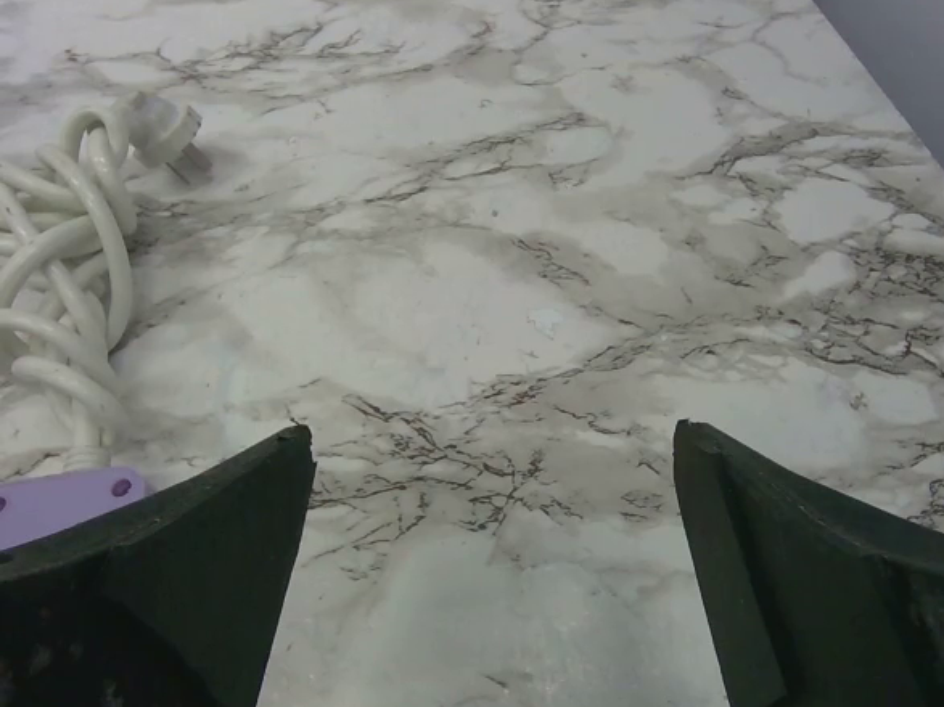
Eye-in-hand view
Within the frame, could more equal-width items be lined up side by side to the right of the white plug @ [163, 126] than to its left?

Yes

A laser rangefinder at the camera fires one pulse that strikes both the purple power strip and the white plug. Does the reflection off the purple power strip come back earlier?

Yes

With depth measured from the camera, does `depth(the white plug) > depth(the purple power strip)` hold?

Yes

Which is safer from a crop that removes the top part of the photo, the white plug or the purple power strip?

The purple power strip

